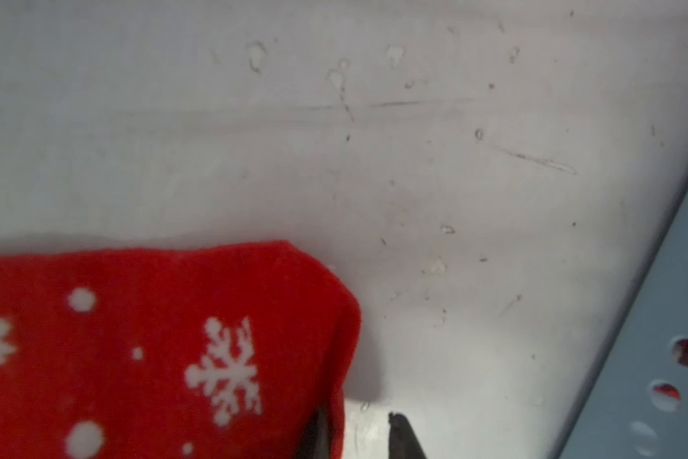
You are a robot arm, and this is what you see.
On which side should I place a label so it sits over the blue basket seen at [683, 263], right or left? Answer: right
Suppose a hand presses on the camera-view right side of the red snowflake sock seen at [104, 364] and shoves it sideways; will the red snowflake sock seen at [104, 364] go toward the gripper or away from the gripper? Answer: away from the gripper
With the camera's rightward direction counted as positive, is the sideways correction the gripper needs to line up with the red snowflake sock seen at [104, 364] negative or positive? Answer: negative
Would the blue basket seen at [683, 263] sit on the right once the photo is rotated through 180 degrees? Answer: no
